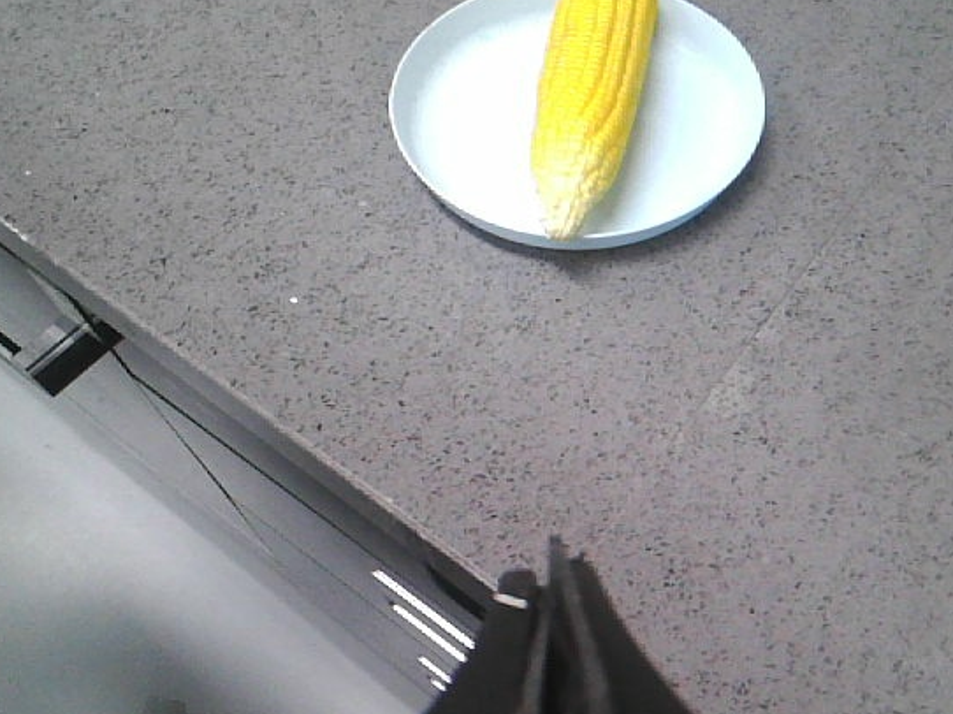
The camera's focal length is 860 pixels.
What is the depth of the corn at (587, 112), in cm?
39.4
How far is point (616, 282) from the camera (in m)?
0.396
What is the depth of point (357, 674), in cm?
113.3
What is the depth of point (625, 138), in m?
0.399
